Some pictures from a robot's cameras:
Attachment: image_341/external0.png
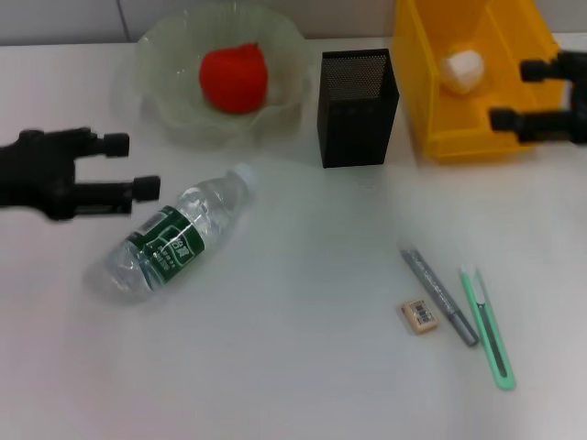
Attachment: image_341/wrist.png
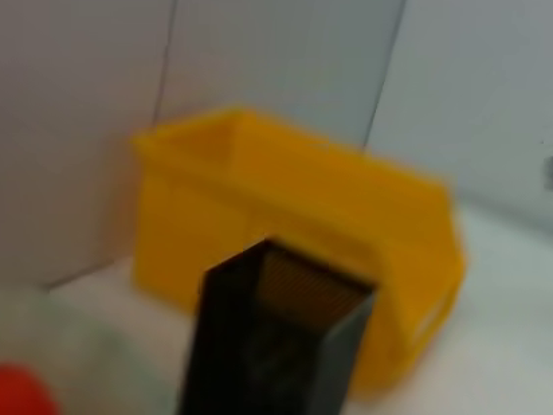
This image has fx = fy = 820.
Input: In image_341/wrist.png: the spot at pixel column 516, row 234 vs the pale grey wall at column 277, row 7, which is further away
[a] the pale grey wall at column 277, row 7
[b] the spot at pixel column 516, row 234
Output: [b] the spot at pixel column 516, row 234
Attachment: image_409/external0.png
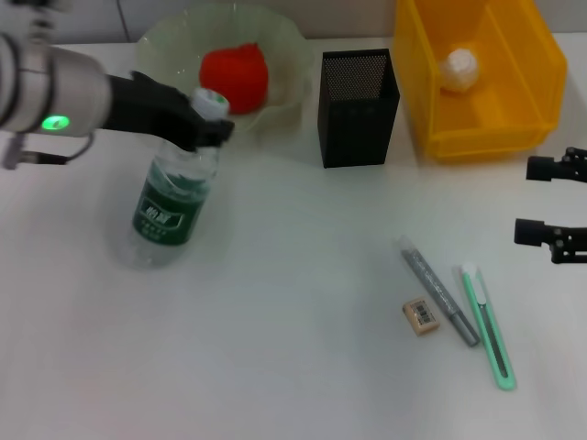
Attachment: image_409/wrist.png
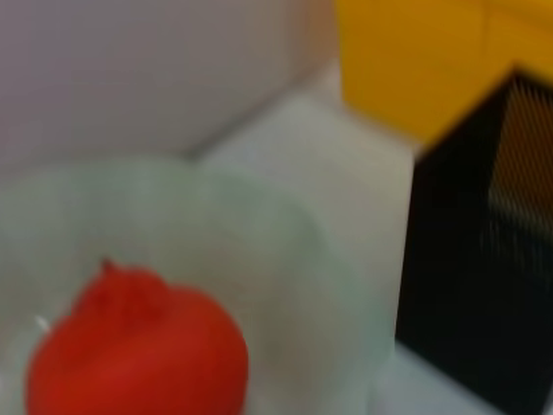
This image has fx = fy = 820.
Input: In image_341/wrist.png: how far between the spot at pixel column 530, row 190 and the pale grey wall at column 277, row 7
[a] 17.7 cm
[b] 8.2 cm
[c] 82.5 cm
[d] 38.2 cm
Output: [d] 38.2 cm
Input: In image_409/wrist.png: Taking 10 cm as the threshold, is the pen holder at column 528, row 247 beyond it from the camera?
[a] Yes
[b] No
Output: [a] Yes
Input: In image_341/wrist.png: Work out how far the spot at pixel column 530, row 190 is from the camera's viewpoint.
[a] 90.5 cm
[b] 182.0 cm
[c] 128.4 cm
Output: [a] 90.5 cm
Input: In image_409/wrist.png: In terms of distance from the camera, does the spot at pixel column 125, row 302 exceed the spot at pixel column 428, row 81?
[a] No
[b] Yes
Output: [a] No
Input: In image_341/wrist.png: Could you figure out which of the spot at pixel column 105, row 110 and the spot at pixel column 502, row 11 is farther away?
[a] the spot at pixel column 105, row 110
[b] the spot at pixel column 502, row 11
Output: [b] the spot at pixel column 502, row 11
